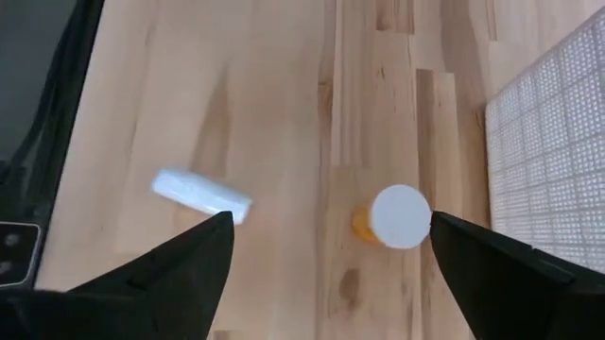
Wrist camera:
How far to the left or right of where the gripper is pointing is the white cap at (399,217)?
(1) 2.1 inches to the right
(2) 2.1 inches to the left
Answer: 1
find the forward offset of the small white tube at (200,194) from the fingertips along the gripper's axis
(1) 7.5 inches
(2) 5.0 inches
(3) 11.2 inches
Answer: 2
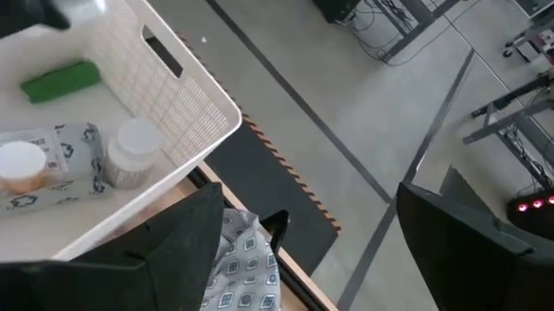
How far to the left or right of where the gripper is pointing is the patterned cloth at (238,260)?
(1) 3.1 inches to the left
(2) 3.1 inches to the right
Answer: 1
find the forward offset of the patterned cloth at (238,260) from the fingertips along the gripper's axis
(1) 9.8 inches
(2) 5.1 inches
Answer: 1
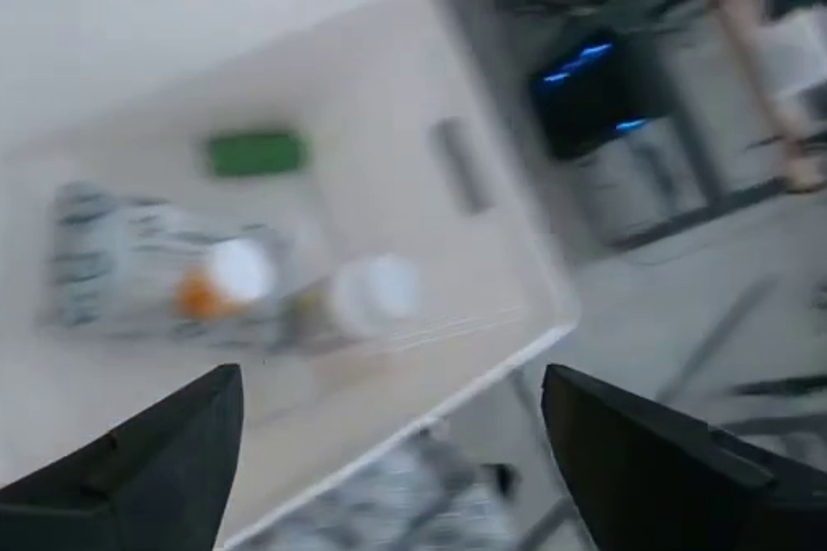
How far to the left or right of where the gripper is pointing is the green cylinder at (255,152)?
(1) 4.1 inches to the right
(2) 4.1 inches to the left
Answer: 2
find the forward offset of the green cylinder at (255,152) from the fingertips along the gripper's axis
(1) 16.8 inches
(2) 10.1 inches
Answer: 1
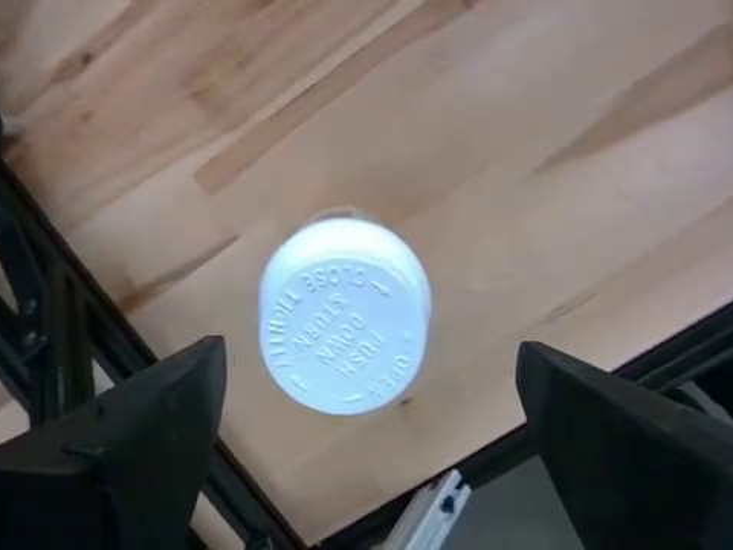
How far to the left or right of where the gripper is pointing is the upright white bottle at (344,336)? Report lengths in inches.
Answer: 0.3 inches to the left
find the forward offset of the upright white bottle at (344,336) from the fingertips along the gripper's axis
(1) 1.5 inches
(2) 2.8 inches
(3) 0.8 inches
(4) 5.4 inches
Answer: 1
